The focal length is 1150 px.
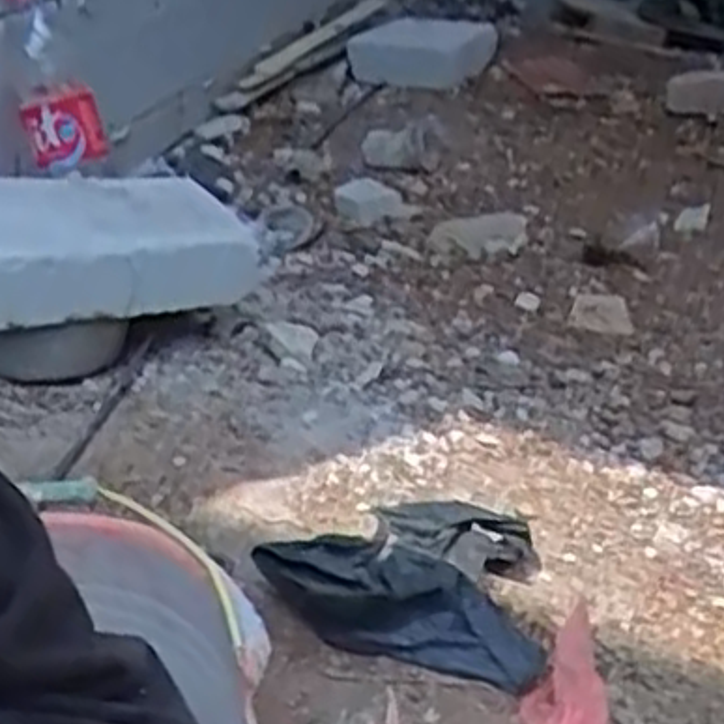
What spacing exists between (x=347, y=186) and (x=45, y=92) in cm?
41.9

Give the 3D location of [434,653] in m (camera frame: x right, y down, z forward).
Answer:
(0.053, 0.212, 0.820)

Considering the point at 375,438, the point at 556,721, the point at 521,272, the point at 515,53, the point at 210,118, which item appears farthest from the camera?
the point at 515,53

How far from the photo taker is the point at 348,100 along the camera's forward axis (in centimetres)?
185.0

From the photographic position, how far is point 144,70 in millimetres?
1676

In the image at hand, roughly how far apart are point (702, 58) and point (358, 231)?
908 mm

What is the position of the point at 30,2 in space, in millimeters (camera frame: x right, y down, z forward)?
(-347, -374, 1231)

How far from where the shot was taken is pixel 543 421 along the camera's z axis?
1.10m

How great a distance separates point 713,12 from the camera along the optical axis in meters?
2.17

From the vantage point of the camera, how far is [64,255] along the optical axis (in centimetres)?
106.4

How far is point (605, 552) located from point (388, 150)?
0.88 metres

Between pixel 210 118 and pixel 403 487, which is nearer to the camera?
pixel 403 487

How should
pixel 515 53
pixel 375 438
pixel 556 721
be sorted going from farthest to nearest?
pixel 515 53 > pixel 375 438 > pixel 556 721

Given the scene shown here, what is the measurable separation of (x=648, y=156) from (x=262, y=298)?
0.74 metres

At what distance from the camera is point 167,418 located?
1.05m

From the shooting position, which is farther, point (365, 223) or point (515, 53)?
point (515, 53)

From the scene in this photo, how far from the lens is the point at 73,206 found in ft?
3.73

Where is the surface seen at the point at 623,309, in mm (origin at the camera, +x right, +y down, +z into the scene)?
(292, -58, 1285)

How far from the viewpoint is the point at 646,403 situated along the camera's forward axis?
1137 millimetres

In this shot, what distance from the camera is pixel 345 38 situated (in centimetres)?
193.8

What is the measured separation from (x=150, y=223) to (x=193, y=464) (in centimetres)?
26.2

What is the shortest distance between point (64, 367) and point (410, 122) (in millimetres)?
769

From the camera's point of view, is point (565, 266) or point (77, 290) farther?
point (565, 266)
